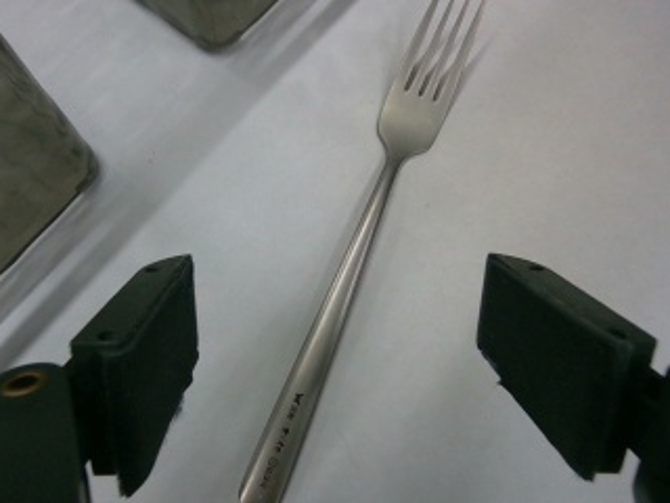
front-most of the surface at [319, 271], the surface at [576, 122]	The surface at [319, 271].
lens-to-surface at [658, 223] distance	0.175 metres.
the surface at [534, 133] z-depth	0.182 metres.
sensor-to-fork near [361, 237] distance	0.162 metres.
range to the surface at [275, 175]	0.167 metres.
